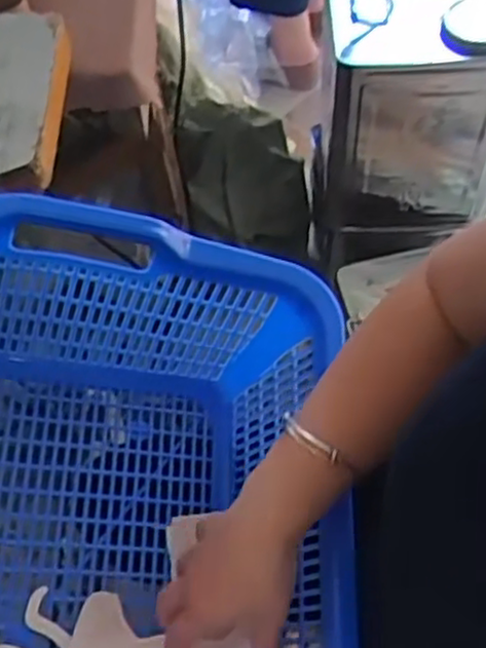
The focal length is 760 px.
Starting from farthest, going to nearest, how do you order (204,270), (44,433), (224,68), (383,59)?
(224,68), (383,59), (44,433), (204,270)

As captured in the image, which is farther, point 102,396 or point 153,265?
point 102,396

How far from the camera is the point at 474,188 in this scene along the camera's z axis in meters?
1.00

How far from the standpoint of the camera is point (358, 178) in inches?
40.34

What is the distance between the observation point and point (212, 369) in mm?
668

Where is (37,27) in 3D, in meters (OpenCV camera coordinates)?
(-0.174, -0.251, 0.634)

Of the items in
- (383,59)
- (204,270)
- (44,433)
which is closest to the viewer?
(204,270)

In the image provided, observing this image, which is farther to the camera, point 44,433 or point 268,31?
point 268,31

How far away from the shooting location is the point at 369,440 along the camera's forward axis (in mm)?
473

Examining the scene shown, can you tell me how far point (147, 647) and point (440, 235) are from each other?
2.272ft

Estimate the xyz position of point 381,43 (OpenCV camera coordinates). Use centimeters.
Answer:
(15.3, -30.9, 82.7)

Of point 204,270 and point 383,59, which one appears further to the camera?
point 383,59

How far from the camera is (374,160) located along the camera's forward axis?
42.12 inches

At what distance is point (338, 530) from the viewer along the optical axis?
52.8 cm

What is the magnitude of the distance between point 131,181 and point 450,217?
0.43 metres

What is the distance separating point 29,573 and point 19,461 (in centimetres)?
8.7

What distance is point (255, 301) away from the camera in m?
0.60

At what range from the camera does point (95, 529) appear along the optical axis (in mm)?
607

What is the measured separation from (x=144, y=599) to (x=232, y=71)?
1.11 metres

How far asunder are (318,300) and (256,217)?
1.860 feet

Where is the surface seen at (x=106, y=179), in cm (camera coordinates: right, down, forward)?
(-17.6, -18.6, 97.0)

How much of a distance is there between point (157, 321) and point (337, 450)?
0.711 ft

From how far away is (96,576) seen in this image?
1.940ft
